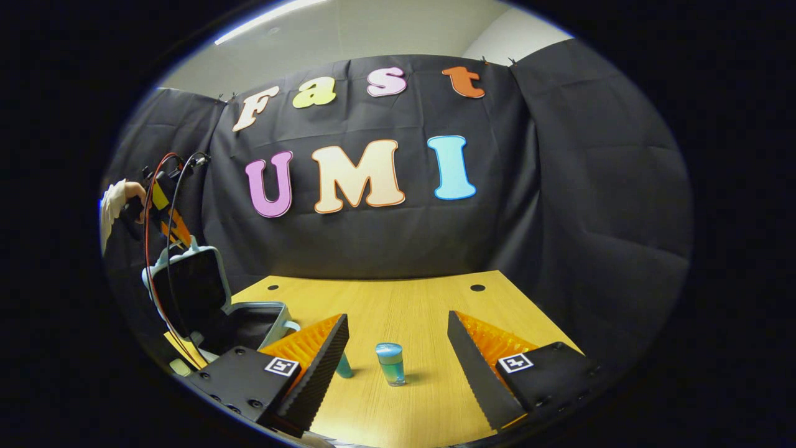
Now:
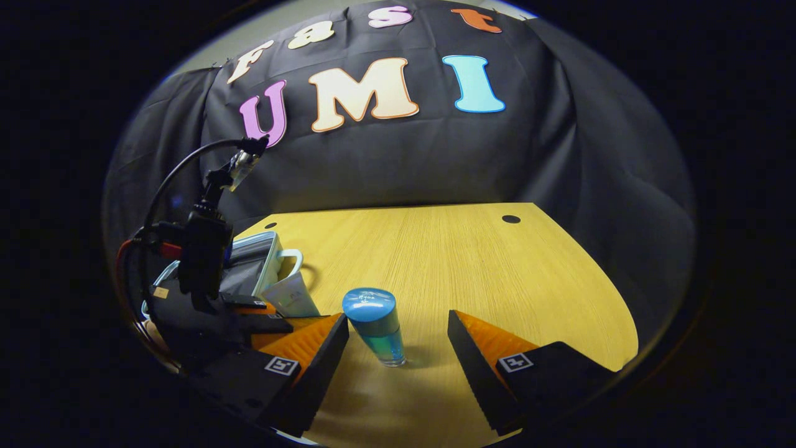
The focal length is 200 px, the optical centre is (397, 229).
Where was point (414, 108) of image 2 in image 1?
[401, 197]
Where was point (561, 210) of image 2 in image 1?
[524, 271]
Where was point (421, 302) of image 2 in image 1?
[410, 350]
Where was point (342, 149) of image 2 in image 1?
[340, 230]
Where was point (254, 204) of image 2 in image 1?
[254, 264]
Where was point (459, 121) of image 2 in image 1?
[437, 208]
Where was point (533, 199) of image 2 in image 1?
[497, 268]
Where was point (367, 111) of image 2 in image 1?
[362, 198]
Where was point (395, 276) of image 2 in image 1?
[389, 336]
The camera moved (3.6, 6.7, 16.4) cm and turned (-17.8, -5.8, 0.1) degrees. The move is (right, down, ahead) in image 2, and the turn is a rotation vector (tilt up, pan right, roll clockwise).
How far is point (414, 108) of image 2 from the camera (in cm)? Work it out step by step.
Match in image 1: (401, 197)
Lens distortion: too large to triangulate
Depth by eye ≈ 53.3 cm
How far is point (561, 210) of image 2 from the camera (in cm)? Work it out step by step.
Match in image 1: (524, 271)
Lens distortion: too large to triangulate
Depth by eye ≈ 58.2 cm
